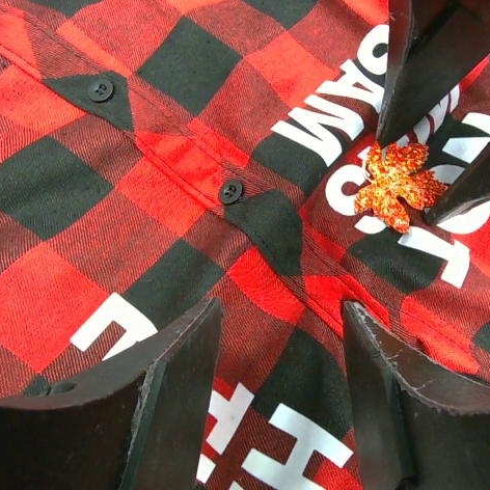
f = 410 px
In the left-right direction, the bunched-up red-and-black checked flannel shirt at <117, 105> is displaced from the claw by 80 mm to the left.
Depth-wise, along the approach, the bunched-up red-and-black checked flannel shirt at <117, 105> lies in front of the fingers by 97 mm.
